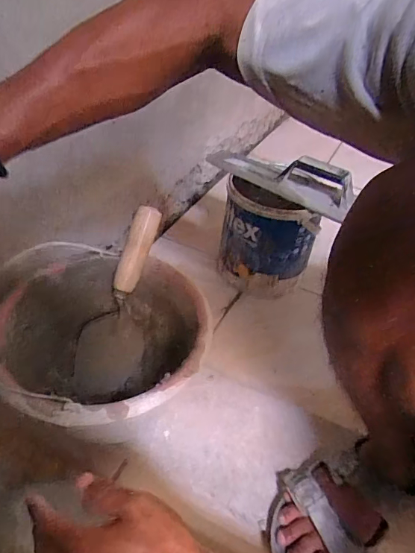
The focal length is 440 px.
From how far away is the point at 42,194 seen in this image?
23.63 inches

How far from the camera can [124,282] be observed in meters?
0.568

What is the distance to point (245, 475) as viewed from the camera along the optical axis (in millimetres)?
556

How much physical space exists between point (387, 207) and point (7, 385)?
388 mm

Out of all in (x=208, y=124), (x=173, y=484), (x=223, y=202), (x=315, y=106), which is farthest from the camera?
(x=223, y=202)

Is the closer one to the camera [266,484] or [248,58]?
[248,58]

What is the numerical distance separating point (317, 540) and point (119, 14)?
543mm

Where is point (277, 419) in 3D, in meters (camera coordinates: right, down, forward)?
(0.099, 0.203, 0.616)

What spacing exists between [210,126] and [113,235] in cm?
43.7

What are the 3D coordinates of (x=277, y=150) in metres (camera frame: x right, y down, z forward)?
(0.225, -0.406, 1.408)

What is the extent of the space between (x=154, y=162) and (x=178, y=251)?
189 mm

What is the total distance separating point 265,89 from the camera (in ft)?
1.156

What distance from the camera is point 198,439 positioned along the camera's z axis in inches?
23.03

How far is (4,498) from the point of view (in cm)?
50.1

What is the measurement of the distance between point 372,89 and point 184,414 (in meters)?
0.468

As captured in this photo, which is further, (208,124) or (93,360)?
(208,124)

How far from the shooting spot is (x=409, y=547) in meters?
0.511

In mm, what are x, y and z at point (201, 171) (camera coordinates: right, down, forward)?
(-16, -270, 1115)

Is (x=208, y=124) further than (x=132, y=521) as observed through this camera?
Yes

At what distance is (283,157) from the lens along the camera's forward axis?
1.410m

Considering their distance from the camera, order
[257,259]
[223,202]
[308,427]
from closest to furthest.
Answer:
[308,427]
[257,259]
[223,202]

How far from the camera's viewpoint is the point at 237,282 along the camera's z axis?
84.1 cm

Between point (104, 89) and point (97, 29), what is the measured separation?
0.047 m
